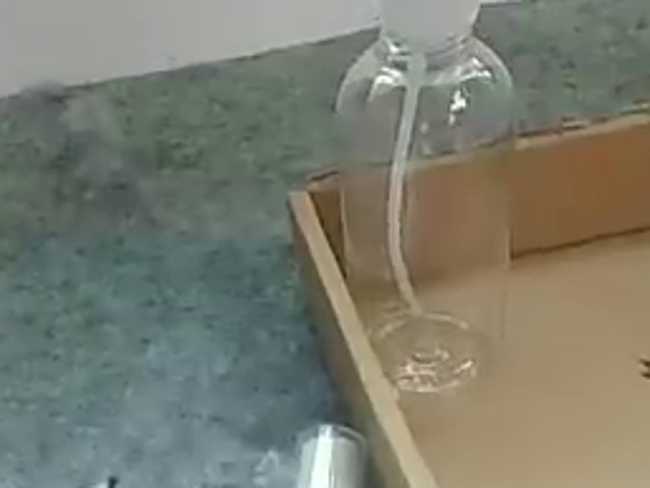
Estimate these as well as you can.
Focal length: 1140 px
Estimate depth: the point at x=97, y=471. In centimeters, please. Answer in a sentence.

From the lens, the point at x=97, y=471 is about 29.4 centimeters away.

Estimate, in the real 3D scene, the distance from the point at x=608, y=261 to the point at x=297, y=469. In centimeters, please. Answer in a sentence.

The distance of the point at x=608, y=261 from the point at x=297, y=469 is about 12.6 centimeters.

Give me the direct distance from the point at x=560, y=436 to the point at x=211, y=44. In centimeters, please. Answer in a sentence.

The vector from the point at x=560, y=436 to the point at x=211, y=44 has a length of 23.0 centimeters.

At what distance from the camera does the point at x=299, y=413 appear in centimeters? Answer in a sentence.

The estimated depth of the point at x=299, y=413 from the camera is 30.8 centimeters.

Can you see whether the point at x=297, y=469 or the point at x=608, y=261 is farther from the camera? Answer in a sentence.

For the point at x=297, y=469 versus the point at x=608, y=261, the deeper object is the point at x=608, y=261.

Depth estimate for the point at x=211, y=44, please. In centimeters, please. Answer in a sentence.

The distance from the camera to the point at x=211, y=44 comes out to 45.8 centimeters.

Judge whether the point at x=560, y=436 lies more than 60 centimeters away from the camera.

no

